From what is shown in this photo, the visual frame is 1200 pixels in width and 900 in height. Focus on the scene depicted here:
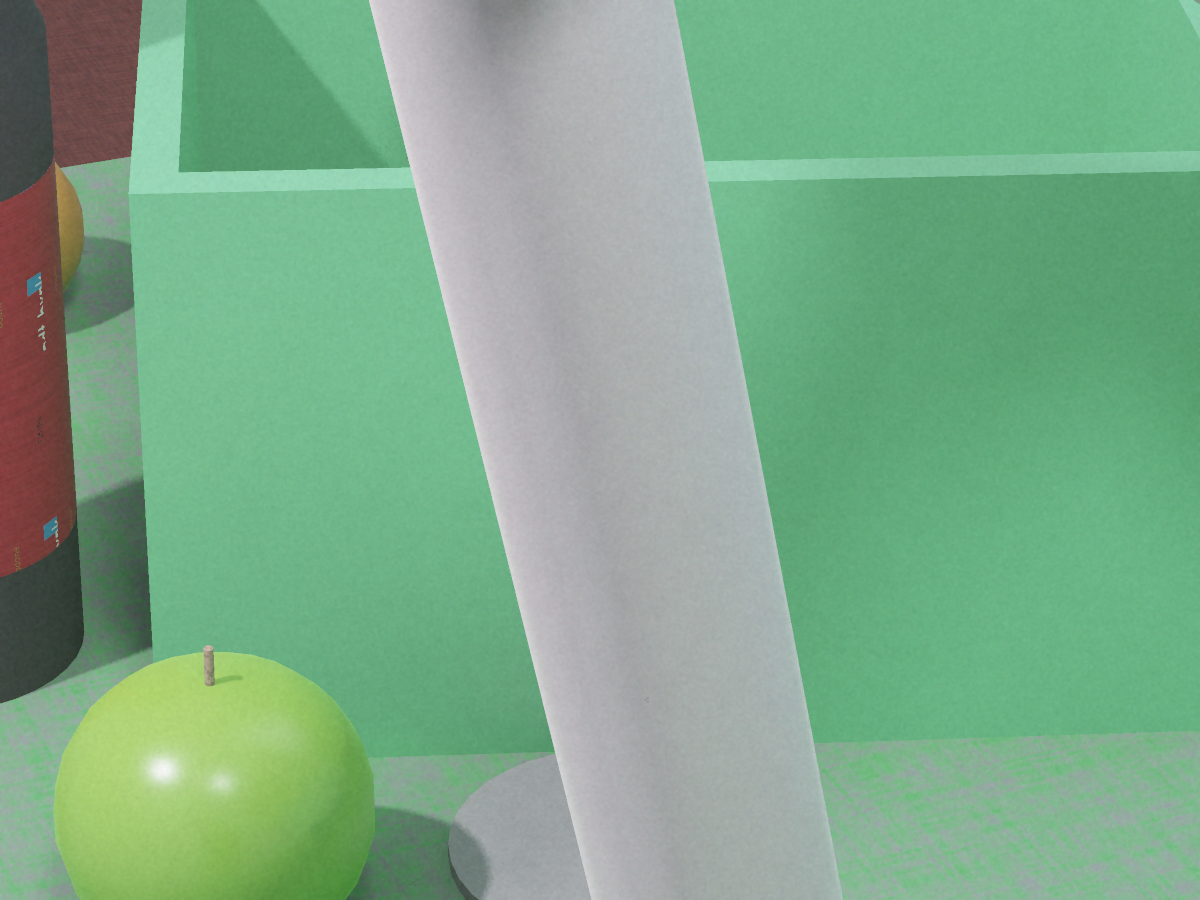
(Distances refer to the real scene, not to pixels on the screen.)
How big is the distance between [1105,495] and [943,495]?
4.3 centimetres

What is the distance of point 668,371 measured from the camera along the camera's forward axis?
57.5 centimetres

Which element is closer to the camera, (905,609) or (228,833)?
(228,833)

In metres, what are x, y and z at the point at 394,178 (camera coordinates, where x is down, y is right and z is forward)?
(-0.068, -0.051, 0.951)

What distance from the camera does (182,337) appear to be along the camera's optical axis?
3.156 ft

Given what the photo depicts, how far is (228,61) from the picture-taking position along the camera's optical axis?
1129 millimetres

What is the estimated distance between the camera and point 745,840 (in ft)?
2.083

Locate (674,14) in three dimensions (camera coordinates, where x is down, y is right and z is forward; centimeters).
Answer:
(-6.4, 1.1, 55.7)

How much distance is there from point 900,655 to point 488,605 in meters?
0.113

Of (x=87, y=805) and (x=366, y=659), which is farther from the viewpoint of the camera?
(x=366, y=659)

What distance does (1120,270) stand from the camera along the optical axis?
0.973 m

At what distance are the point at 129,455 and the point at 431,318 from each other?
23.4cm

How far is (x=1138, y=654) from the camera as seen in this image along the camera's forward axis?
3.384 feet

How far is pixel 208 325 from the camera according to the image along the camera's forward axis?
3.152 ft

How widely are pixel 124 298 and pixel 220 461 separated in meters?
0.296

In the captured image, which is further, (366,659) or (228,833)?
(366,659)

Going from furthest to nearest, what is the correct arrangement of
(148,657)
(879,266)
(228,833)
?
(148,657) > (879,266) > (228,833)

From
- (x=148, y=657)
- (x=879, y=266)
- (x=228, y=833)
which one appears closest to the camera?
(x=228, y=833)

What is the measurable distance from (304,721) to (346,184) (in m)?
0.135

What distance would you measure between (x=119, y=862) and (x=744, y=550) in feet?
1.132

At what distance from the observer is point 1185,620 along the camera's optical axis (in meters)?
1.027

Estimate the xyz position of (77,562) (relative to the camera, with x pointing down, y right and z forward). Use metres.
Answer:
(0.032, -0.146, 1.064)

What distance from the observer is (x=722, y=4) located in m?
1.132
